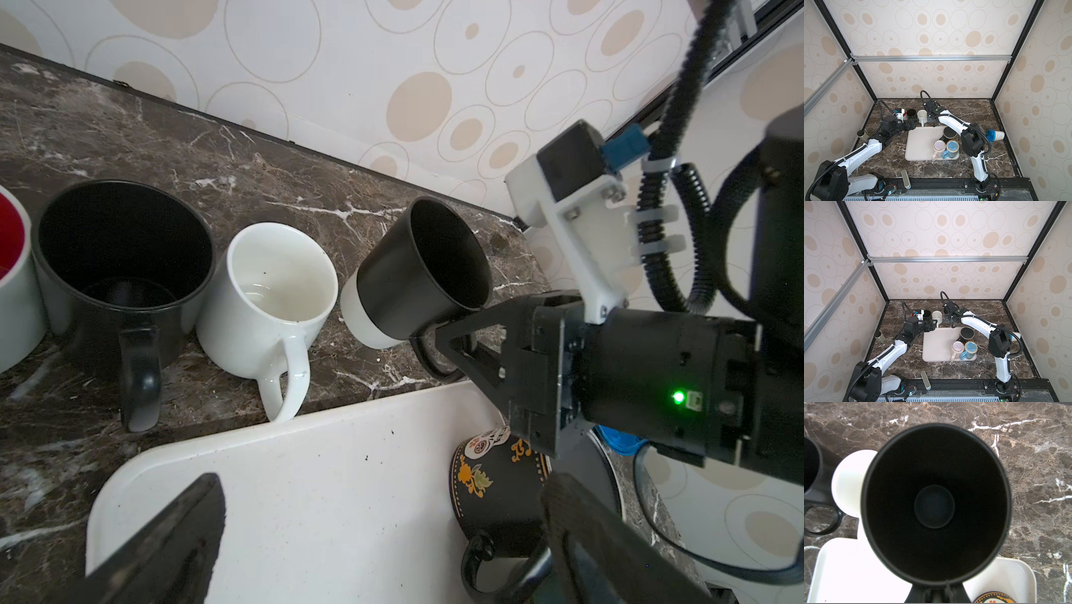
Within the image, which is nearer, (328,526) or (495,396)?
(495,396)

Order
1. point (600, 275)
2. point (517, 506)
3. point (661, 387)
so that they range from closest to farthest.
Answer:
point (661, 387)
point (600, 275)
point (517, 506)

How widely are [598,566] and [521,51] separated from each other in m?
0.588

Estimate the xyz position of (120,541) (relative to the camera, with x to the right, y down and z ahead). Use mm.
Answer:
(-160, 127, 182)

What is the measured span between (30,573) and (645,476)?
751 millimetres

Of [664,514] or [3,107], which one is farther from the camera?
[664,514]

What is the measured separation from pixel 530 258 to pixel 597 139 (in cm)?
60.7

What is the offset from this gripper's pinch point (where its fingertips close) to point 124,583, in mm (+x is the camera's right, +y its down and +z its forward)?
(-44, -4, -37)

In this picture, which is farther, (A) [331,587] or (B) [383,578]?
(B) [383,578]

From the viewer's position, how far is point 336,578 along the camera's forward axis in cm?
24.2

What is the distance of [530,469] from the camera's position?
27.5 cm

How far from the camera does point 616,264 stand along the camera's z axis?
173 millimetres

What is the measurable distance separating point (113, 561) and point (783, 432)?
19.5 centimetres

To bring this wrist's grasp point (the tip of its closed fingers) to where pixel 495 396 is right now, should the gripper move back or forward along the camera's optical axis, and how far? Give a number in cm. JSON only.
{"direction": "forward", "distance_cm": 11.0}

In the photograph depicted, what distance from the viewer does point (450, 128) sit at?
0.569m

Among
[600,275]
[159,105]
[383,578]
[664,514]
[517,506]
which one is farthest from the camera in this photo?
[664,514]

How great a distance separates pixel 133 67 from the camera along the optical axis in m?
0.349

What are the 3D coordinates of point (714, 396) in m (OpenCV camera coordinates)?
(0.118, 0.033, 0.133)

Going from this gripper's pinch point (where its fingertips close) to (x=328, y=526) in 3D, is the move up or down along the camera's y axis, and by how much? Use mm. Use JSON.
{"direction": "down", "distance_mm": 109}

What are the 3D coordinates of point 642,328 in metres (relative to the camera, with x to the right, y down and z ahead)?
(0.106, 0.011, 0.155)

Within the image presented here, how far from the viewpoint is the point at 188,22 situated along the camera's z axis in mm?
340

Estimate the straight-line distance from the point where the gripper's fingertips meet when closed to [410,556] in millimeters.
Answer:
240

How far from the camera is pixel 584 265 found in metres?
0.166

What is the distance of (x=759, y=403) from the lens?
0.125 m

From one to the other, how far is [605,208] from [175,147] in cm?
38.6

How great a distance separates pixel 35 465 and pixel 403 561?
0.841 feet

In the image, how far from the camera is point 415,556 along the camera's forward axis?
28.6 cm
